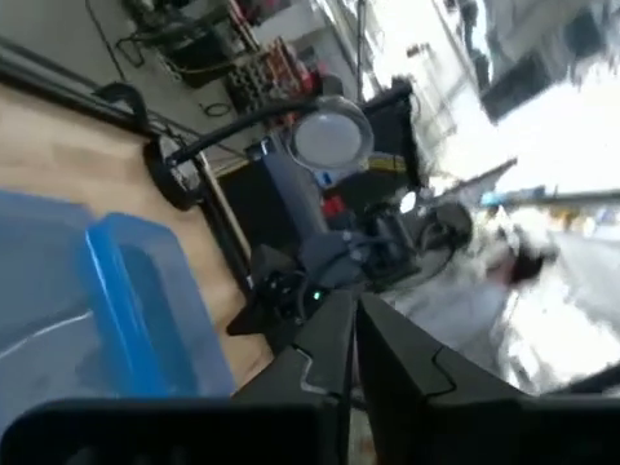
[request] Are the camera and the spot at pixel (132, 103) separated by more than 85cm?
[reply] No
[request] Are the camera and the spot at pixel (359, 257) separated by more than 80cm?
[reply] No
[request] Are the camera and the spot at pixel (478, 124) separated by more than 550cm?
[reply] No
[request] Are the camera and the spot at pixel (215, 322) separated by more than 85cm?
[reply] No
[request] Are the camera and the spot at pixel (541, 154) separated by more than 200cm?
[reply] Yes
